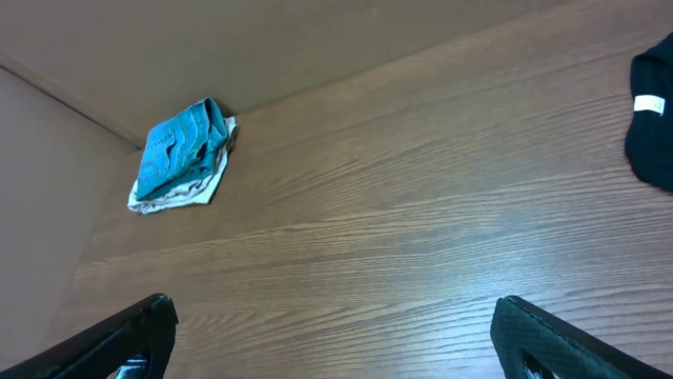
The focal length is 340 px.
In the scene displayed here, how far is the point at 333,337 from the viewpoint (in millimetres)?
527

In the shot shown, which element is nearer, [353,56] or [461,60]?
[461,60]

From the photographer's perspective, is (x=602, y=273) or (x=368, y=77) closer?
(x=602, y=273)

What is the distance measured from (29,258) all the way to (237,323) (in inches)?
25.93

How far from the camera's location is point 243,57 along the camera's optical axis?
0.78 m

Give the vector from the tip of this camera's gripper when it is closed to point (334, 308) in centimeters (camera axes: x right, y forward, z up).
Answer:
(0.3, 45.4, -16.0)

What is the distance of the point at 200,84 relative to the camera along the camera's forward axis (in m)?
0.87

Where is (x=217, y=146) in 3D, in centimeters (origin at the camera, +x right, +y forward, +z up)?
(-28.5, 83.5, 10.0)

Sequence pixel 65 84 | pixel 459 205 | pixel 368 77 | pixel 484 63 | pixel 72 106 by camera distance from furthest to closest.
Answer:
1. pixel 72 106
2. pixel 65 84
3. pixel 368 77
4. pixel 484 63
5. pixel 459 205

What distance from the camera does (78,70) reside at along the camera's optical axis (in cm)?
84.3

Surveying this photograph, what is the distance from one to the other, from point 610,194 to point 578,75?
0.725 feet

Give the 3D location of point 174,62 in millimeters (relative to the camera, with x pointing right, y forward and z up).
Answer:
(-379, 807, 297)

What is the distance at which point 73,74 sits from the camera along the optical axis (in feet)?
2.82

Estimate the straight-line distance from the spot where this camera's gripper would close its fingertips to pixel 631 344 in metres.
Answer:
0.45

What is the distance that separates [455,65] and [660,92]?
1.047ft

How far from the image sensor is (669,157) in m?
0.43

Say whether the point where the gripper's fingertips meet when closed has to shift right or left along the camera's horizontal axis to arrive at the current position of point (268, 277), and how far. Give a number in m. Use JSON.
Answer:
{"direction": "left", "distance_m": 0.120}

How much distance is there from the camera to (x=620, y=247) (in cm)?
41.9

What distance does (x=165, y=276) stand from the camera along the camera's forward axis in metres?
0.77

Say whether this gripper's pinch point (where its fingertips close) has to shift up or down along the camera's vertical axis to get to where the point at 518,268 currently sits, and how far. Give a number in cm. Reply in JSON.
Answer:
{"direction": "down", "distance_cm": 7.5}

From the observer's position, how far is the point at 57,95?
0.93 m

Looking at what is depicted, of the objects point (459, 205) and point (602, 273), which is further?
point (459, 205)

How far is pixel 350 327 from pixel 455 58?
55.6cm

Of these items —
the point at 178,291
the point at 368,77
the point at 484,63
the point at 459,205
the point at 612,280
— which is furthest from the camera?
the point at 368,77

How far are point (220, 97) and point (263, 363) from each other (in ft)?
2.15

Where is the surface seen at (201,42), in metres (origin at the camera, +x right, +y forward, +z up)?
(-0.294, 0.755, 0.322)

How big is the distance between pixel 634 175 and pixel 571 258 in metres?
0.14
